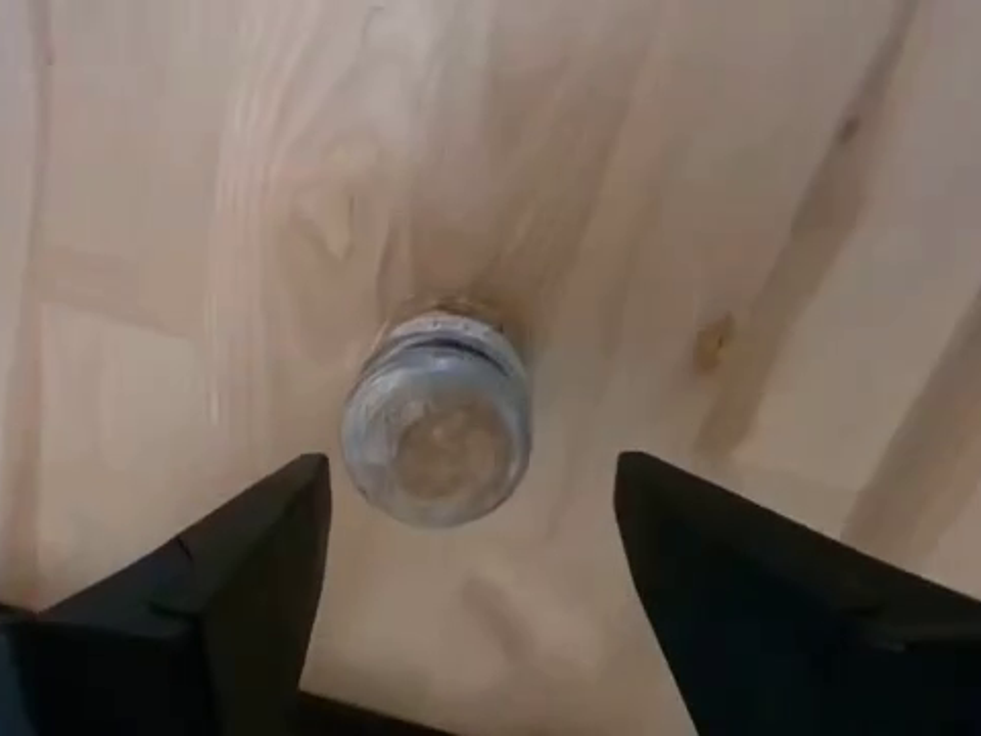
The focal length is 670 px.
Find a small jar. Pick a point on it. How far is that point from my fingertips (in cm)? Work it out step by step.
Where the fingertips would meet: pixel (465, 490), depth: about 11.0 cm
Small jar: pixel (436, 409), depth: about 12.5 cm
Forward = object depth - fingertip depth = 12.5 - 11.0 = 1.5 cm
Right of the fingertips: about -0.4 cm
Down from the fingertips: about -1.2 cm
Total distance = sqrt(forward^2 + right^2 + down^2) = sqrt(1.5^2 + (-0.4)^2 + (-1.2)^2) = 2.0 cm
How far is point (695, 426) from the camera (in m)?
0.17
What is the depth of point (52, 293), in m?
0.18
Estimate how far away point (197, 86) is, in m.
0.16
